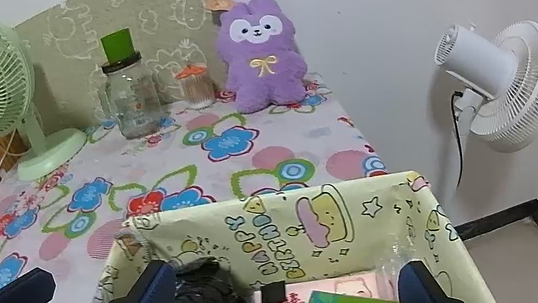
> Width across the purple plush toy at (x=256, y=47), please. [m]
0.121 m
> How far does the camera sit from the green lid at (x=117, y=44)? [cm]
46.5 cm
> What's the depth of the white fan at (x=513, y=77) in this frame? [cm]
51.2 cm
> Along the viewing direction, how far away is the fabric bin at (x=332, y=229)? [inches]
8.3 in
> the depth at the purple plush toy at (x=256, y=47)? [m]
0.520 m
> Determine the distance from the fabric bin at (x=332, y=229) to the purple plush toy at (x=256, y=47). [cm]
40.3 cm
